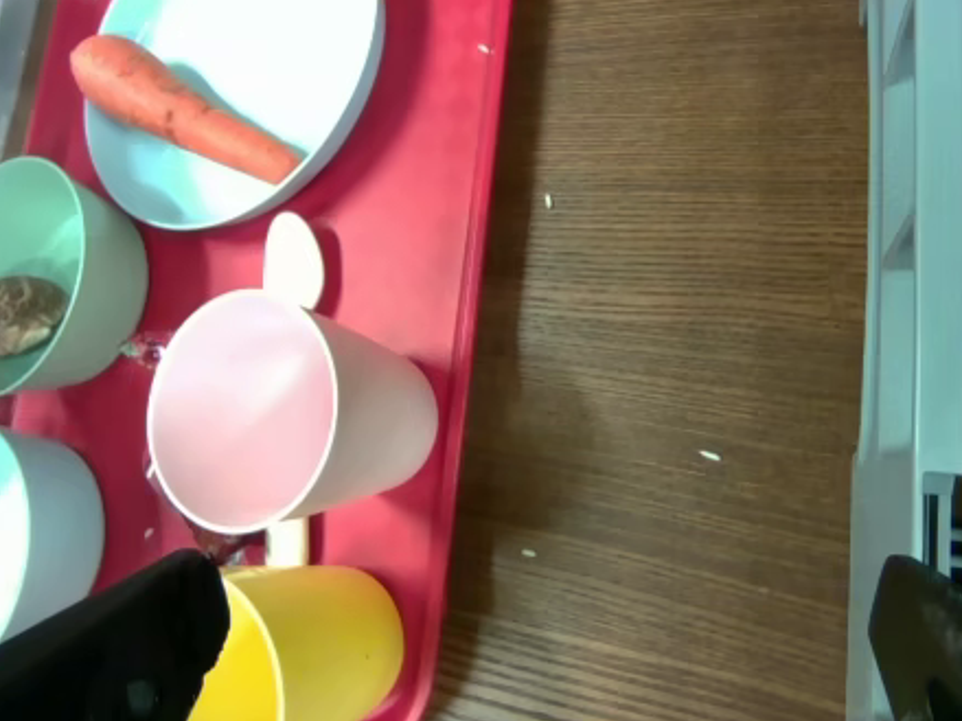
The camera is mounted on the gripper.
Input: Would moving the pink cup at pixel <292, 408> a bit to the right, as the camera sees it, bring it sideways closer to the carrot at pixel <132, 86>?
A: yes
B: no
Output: B: no
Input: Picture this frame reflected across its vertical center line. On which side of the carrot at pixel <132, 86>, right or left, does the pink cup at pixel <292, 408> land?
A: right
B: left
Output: B: left
